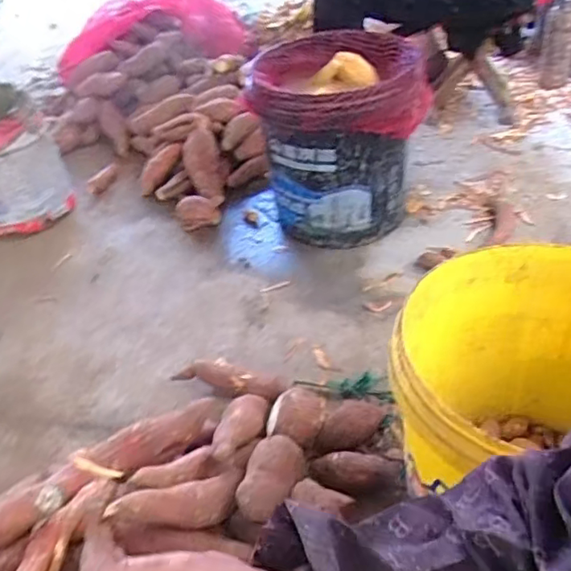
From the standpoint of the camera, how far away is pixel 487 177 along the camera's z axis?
1.413m

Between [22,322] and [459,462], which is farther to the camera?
[22,322]

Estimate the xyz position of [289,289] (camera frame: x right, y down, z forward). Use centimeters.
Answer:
(0.9, 0.7, 117.3)

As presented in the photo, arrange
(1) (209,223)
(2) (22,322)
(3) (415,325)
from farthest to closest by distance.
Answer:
(1) (209,223), (2) (22,322), (3) (415,325)

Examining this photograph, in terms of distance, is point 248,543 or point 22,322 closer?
point 248,543

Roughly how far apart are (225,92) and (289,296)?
0.792m

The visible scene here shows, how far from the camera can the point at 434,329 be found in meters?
0.709

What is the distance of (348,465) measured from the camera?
791 mm

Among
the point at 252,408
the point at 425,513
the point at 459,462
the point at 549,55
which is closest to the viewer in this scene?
the point at 425,513

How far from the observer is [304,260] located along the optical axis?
1.239 metres

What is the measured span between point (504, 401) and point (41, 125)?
1.192 meters

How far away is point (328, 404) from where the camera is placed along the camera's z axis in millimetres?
940

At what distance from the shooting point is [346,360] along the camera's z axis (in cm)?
102.1

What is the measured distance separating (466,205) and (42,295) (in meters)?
0.998

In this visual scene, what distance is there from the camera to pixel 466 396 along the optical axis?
2.625ft

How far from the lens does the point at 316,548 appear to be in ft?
0.884

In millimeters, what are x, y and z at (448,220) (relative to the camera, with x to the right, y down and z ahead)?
(379, -151, 1319)

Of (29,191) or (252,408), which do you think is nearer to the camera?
(252,408)

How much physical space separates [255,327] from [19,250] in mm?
717

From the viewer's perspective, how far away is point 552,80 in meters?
1.774

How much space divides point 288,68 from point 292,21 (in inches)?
48.13

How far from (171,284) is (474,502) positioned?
3.211 ft

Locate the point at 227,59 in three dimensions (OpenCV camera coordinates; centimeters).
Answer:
(-18.5, -72.9, 182.4)
